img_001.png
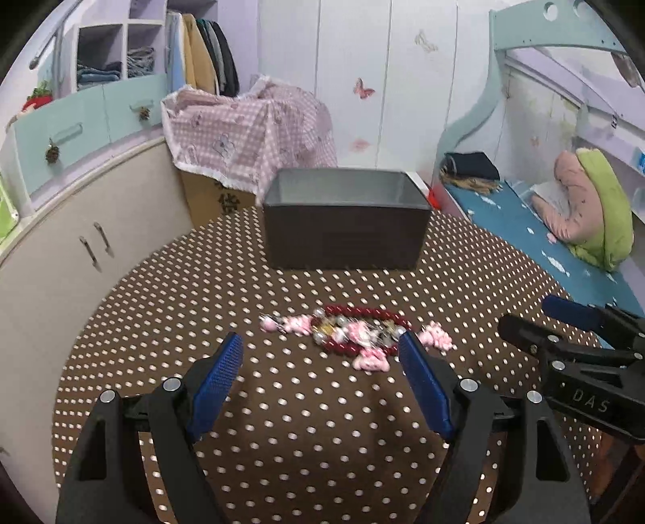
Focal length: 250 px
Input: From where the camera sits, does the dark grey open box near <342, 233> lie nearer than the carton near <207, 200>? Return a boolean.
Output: true
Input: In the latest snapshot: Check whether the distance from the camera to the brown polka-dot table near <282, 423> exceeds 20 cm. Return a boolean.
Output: false
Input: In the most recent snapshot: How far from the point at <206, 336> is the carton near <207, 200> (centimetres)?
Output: approximately 92.6 cm
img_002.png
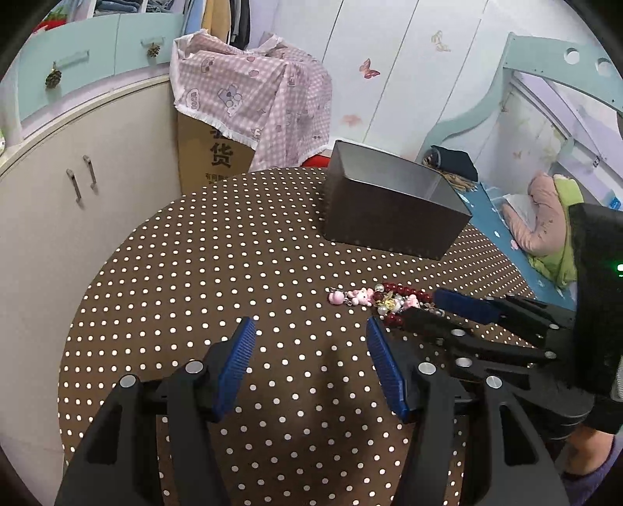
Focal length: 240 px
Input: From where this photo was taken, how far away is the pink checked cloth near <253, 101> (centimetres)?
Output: approximately 62.9 cm
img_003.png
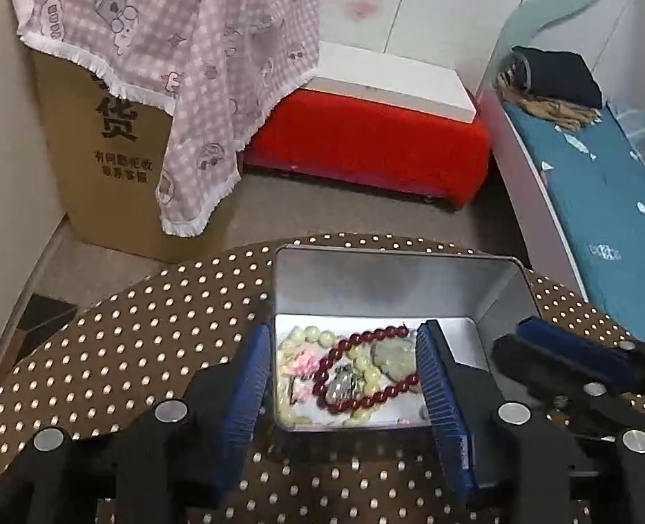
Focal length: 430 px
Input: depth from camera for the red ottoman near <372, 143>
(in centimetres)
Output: approximately 125.8 cm
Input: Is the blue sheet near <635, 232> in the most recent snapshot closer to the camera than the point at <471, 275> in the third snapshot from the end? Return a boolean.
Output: false
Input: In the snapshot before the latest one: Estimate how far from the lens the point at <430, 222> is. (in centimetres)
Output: approximately 21.0 cm
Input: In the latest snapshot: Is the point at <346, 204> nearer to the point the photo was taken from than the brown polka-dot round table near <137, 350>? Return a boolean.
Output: false
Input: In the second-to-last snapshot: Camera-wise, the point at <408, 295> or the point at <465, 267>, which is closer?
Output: the point at <408, 295>
